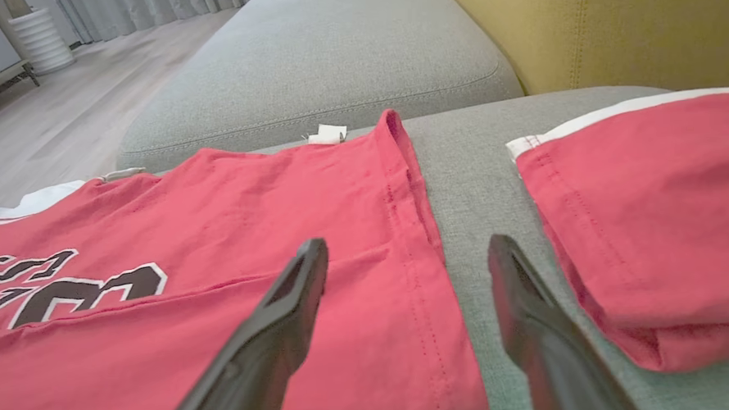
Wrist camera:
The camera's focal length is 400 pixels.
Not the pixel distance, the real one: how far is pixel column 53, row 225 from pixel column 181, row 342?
roughly 7.1 inches

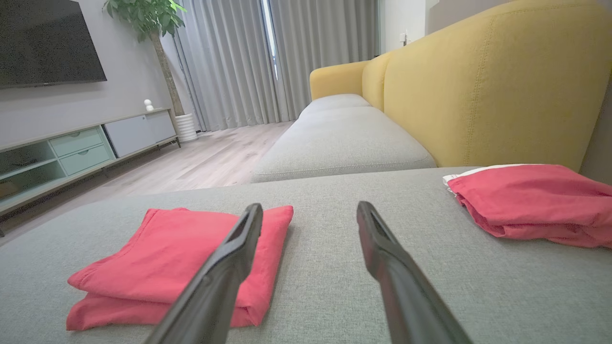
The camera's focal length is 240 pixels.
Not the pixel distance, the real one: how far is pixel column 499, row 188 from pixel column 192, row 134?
roughly 140.3 inches

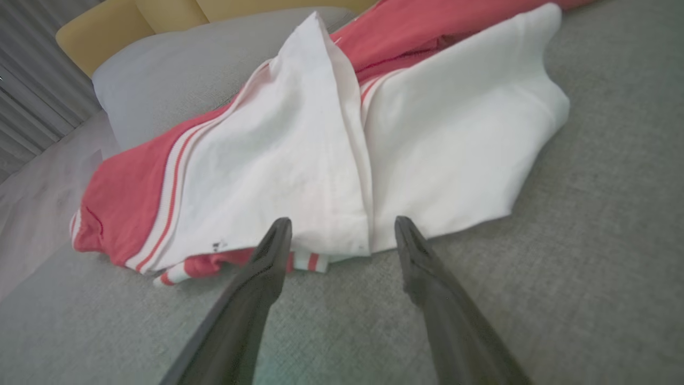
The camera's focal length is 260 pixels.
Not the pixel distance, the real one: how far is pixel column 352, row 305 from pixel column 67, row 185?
roughly 82.8 inches

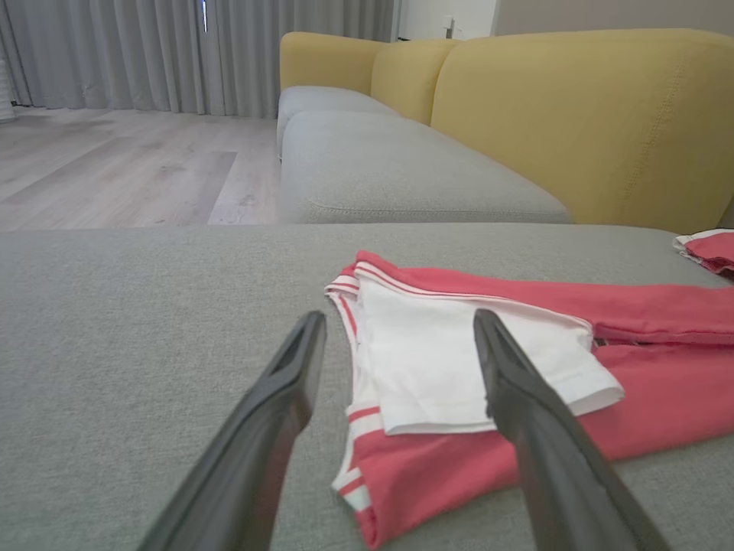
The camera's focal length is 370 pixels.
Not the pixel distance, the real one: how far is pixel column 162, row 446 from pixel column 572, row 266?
roughly 14.2 inches

